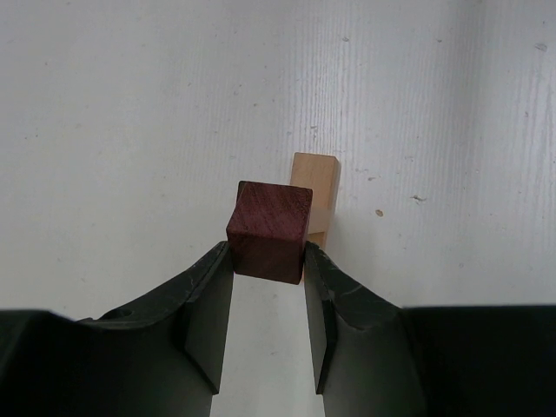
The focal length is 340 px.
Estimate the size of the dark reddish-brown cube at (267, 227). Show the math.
Real span ≈ 3.9 cm
Endpoints: (260, 277), (273, 185)
Span in pixels = √((273 − 260)² + (277 − 185)²) = 93 px
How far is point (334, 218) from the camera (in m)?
0.246
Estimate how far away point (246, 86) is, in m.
0.269
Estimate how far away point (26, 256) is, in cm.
33.1
